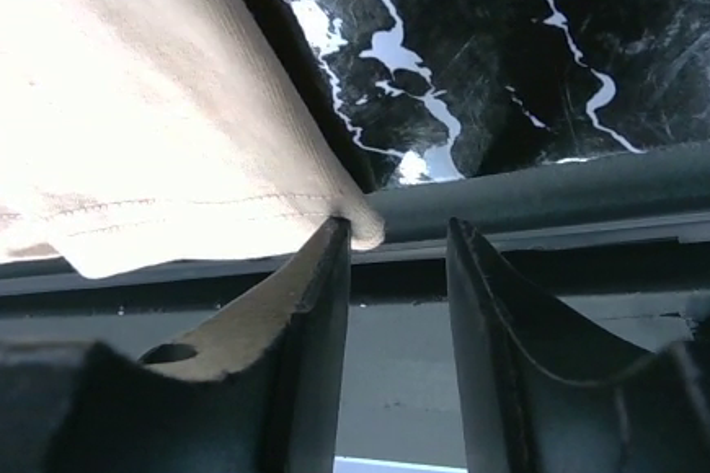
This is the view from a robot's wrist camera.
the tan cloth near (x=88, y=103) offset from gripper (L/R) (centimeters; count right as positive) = -6.7
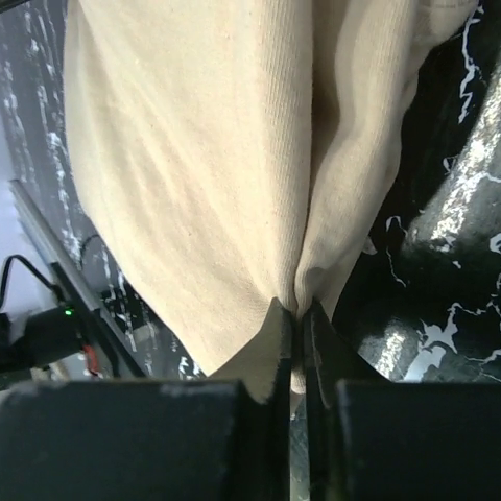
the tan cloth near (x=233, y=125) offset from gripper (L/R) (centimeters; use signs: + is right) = -2.2
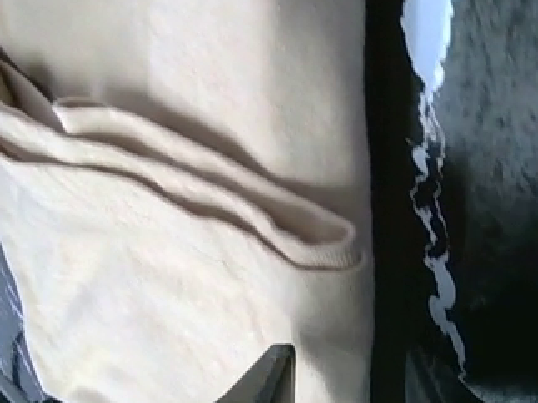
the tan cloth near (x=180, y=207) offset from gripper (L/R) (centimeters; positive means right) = -4.0
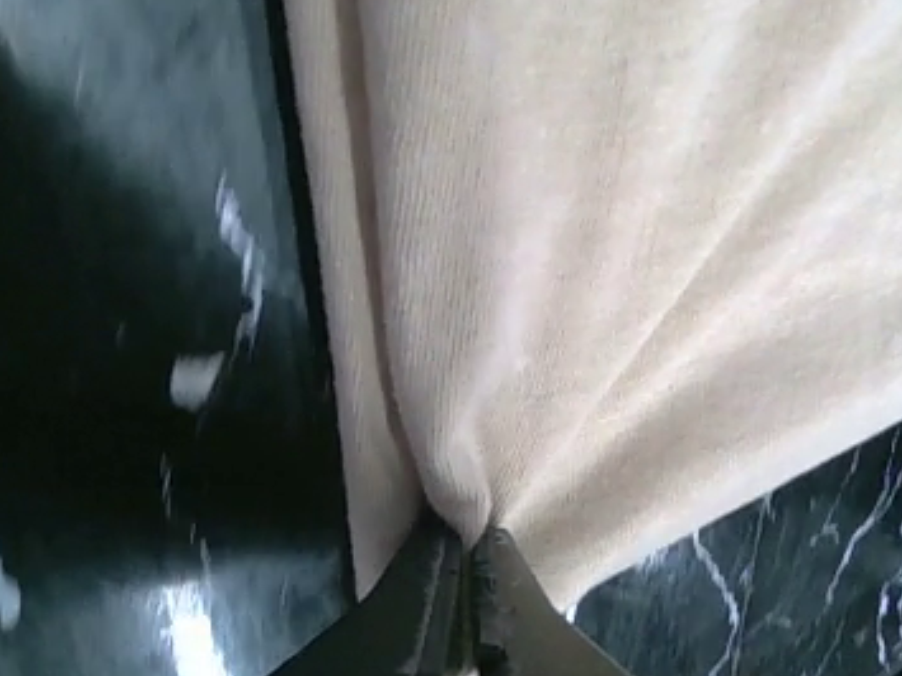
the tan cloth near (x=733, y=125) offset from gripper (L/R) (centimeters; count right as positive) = 4.0
